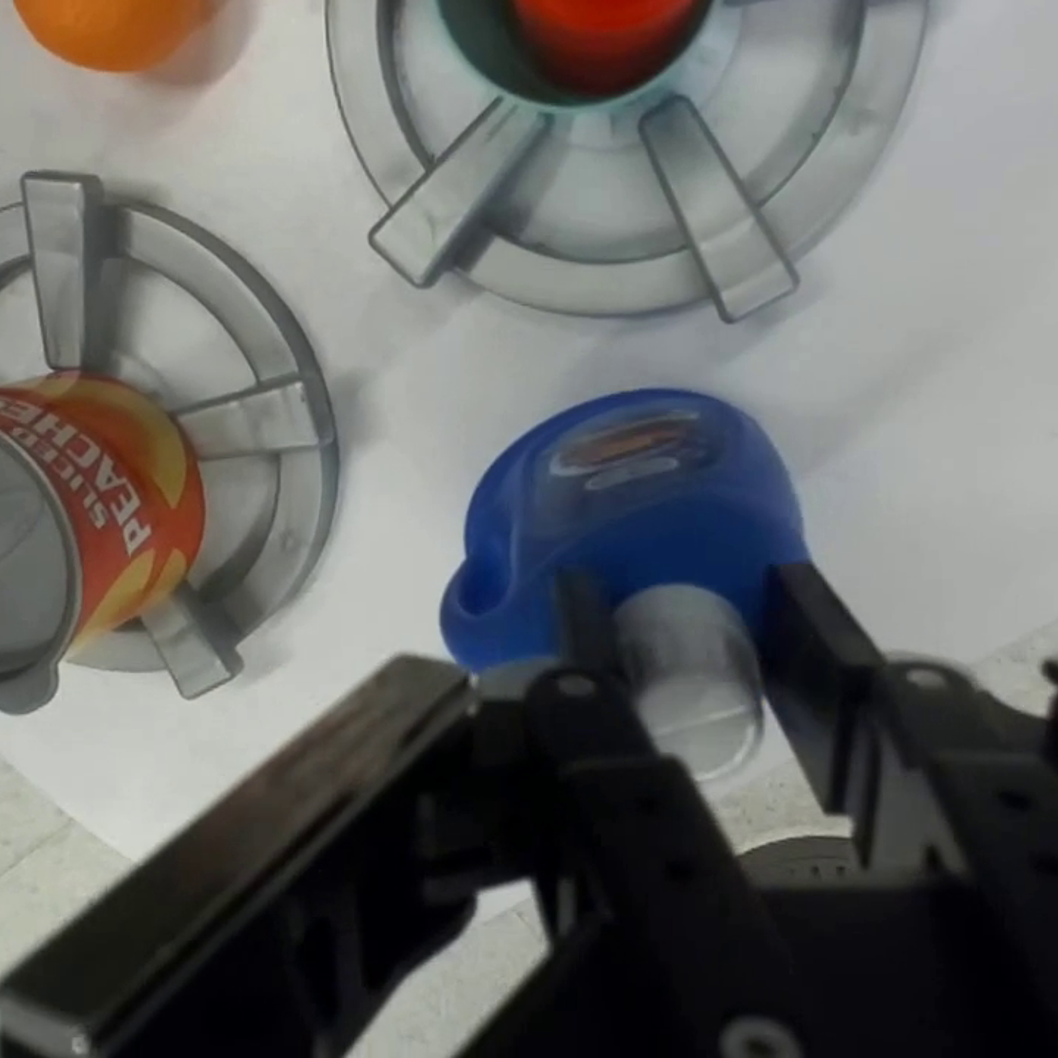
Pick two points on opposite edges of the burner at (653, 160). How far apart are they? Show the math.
True size ≈ 11.9 cm
Endpoints: (362, 160), (875, 160)
Size in pixels = 875 - 362 = 513 px
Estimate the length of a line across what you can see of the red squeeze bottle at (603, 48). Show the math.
True size ≈ 2.4 cm
Endpoints: (528, 48), (681, 48)
Size in pixels = 681 - 528 = 153 px
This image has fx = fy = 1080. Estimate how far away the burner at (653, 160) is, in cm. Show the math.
Depth = focal length × true size / size in pixels = 1080 × 11.9 / 513 = 25.1 cm
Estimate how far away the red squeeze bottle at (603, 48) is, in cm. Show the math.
Depth = focal length × true size / size in pixels = 1080 × 2.4 / 153 = 16.9 cm
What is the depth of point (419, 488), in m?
0.288
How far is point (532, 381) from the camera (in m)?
0.275
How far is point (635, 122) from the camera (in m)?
0.243
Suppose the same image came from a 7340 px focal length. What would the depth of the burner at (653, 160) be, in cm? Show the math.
Depth = focal length × true size / size in pixels = 7340 × 11.9 / 513 = 170.3 cm
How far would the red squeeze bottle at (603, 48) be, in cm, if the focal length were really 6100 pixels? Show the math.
Depth = focal length × true size / size in pixels = 6100 × 2.4 / 153 = 95.7 cm
